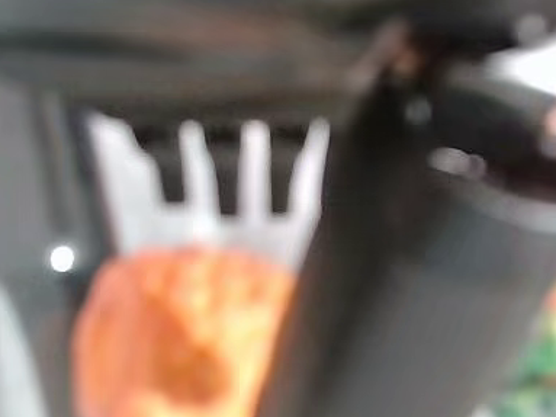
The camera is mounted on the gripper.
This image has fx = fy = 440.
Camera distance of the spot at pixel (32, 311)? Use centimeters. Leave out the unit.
17.0

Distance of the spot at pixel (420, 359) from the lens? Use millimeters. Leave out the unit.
49

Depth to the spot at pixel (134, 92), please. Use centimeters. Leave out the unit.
6.7

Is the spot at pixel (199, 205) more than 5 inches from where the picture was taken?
yes

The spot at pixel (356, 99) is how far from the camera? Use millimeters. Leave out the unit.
70

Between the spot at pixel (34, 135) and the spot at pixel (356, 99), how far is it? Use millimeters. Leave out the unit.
175

